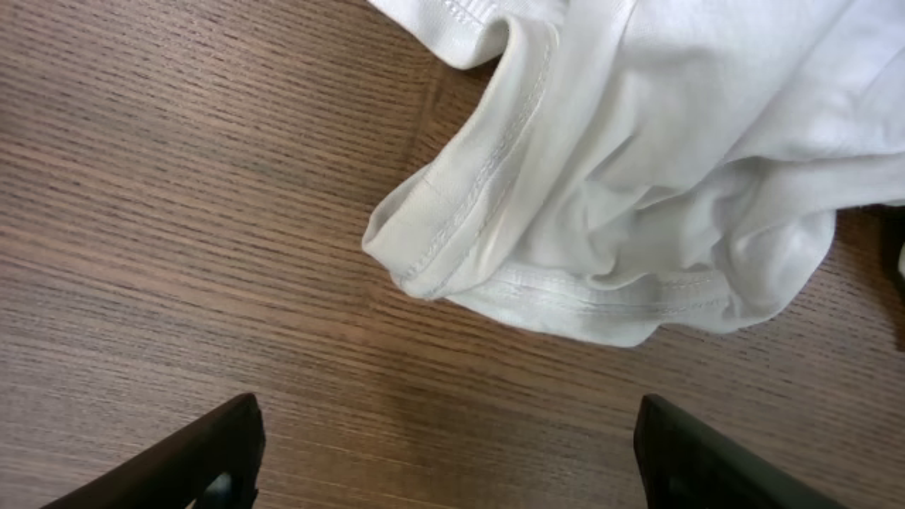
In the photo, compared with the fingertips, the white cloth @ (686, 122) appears higher.
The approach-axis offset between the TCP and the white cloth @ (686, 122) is 39mm.
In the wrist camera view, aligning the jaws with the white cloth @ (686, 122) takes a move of 55mm right and 53mm up.
